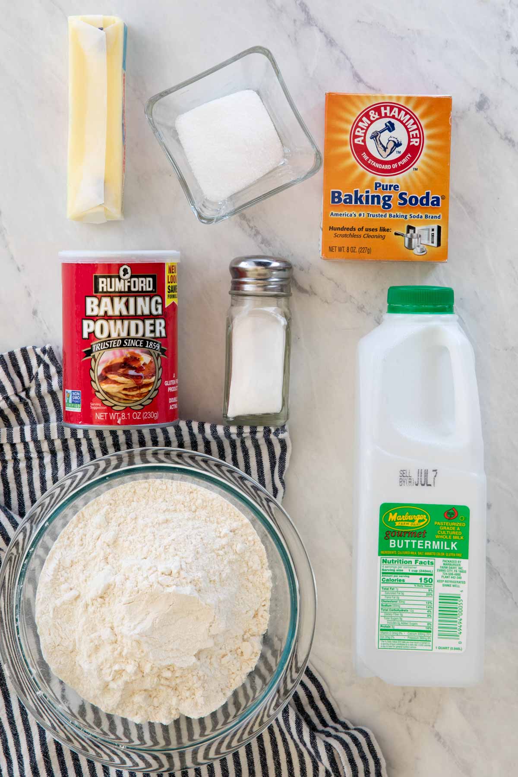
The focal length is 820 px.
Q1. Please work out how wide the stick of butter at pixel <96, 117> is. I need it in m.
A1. 0.033

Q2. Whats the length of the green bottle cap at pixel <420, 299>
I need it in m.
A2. 0.038

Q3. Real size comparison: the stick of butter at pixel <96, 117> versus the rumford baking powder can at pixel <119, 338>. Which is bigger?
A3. stick of butter

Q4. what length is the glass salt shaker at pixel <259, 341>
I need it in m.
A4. 0.101

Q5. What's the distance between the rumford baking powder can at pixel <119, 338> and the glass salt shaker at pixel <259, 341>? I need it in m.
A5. 0.081

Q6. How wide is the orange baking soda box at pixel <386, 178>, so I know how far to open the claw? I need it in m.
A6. 0.074

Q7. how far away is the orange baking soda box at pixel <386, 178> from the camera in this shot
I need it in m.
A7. 0.490

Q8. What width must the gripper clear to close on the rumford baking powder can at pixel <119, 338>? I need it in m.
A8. 0.065

